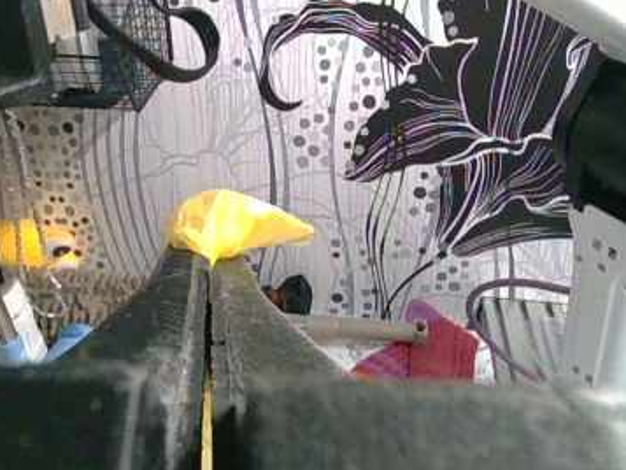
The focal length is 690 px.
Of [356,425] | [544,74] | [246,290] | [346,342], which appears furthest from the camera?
[346,342]

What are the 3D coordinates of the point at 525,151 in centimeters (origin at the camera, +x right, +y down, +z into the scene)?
(23.4, -9.5, 79.4)

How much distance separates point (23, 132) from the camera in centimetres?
85.4

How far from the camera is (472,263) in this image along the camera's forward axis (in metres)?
0.885

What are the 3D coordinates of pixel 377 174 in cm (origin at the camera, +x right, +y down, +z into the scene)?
(7.5, -7.3, 83.1)

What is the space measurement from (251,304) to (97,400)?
6.7 cm

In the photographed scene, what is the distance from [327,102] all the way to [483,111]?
17.1cm

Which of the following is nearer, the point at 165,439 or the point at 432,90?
the point at 165,439

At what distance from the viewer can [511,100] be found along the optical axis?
2.504 ft

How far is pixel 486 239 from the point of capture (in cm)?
86.3

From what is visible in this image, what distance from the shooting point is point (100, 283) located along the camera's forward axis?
0.805 metres

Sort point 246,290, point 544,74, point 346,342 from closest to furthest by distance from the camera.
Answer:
point 246,290, point 544,74, point 346,342

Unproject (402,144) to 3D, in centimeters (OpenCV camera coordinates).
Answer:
(10.1, -10.6, 80.6)

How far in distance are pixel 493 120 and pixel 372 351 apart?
0.961 ft

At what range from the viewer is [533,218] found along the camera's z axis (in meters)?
0.838

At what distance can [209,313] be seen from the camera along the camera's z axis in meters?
0.103

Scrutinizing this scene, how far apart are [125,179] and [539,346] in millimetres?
538

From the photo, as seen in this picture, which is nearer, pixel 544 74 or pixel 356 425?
pixel 356 425

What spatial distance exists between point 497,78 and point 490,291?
0.930 feet

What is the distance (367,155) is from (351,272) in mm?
172

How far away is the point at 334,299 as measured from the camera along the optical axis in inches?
37.06

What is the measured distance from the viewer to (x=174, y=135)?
0.832 meters

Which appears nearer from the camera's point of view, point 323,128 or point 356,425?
point 356,425
